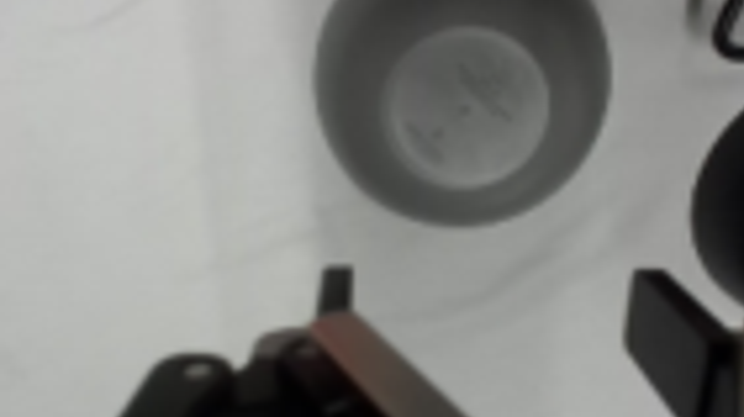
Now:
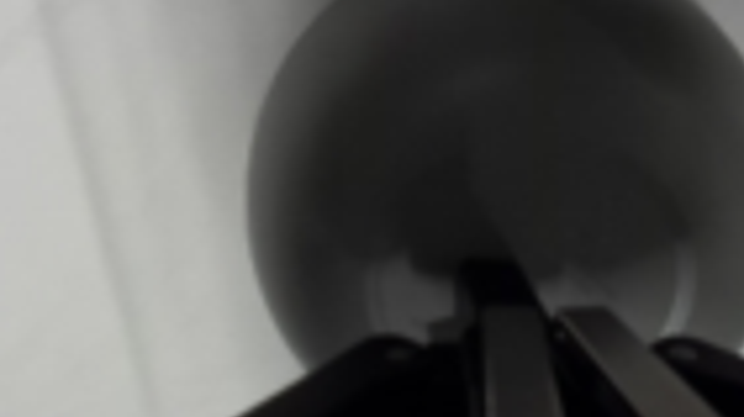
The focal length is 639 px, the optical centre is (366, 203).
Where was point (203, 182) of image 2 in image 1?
[286, 57]
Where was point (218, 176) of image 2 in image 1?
[296, 55]
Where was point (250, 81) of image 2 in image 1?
out of view
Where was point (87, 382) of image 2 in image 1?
[199, 180]
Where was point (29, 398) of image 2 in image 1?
[161, 188]
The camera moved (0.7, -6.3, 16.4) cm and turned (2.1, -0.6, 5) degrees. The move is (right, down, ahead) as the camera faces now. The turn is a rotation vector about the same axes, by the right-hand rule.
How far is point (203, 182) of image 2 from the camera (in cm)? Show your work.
Match in image 1: (286, 57)
Lens distortion: small
With the camera's turn undone = (286, 57) rotated by (-2.1, 0.6, -5) degrees = (282, 89)
Disparity in y = 89 - 182 = -93 px
Pixels from centre = 89 - 203 = -114 px
Depth = (focal length * move down - pixels from centre * move ahead) / disparity = (639 * (-6.3) - (-114) * 16.4) / (-93) = (-4025.7 - (-1869.6)) / (-93) = -2156.1 / (-93) = 23.2 cm
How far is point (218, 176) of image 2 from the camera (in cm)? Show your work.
Match in image 1: (296, 55)
Lens distortion: small
With the camera's turn undone = (296, 55) rotated by (-2.1, 0.6, -5) degrees = (292, 86)
Disparity in y = 86 - 176 = -90 px
Pixels from centre = 86 - 203 = -117 px
Depth = (focal length * move down - pixels from centre * move ahead) / disparity = (639 * (-6.3) - (-117) * 16.4) / (-90) = (-4025.7 - (-1918.8)) / (-90) = -2106.9 / (-90) = 23.4 cm
